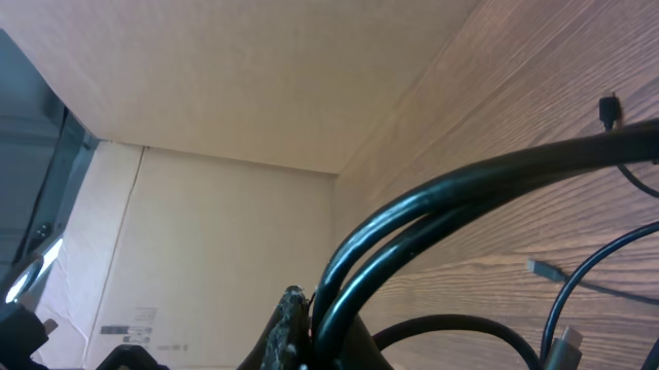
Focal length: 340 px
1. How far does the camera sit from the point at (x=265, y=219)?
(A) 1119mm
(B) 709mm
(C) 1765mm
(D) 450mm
A
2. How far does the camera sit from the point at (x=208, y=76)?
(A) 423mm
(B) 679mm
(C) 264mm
B
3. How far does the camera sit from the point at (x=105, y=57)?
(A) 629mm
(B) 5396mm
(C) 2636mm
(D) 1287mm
A
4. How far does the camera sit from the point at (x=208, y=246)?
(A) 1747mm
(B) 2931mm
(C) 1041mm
C
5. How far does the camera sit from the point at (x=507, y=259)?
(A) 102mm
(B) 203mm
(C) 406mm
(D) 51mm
C
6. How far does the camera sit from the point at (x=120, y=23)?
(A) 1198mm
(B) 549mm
B
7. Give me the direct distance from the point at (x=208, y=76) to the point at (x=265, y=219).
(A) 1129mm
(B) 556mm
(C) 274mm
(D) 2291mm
B
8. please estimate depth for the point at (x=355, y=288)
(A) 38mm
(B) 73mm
B
